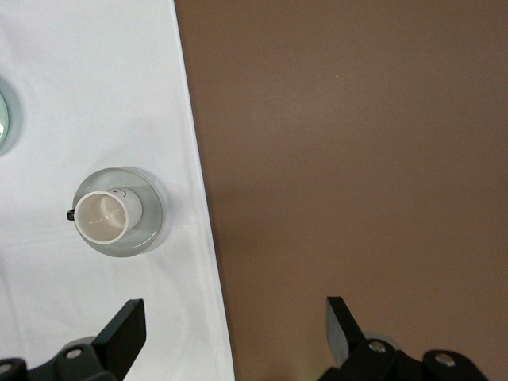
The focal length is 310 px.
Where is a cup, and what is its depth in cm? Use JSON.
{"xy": [105, 214], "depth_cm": 62.4}
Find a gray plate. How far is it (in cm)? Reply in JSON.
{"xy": [144, 234], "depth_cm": 62.5}
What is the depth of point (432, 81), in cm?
57.3
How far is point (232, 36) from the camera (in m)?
0.566
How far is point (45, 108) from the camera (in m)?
0.592
